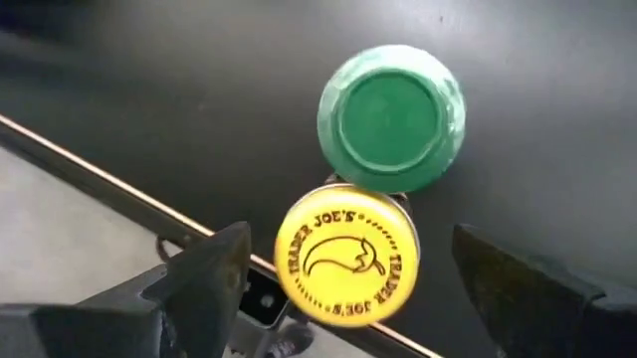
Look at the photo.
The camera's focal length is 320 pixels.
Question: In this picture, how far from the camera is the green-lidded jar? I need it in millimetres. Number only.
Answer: 90

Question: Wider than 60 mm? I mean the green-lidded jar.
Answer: No.

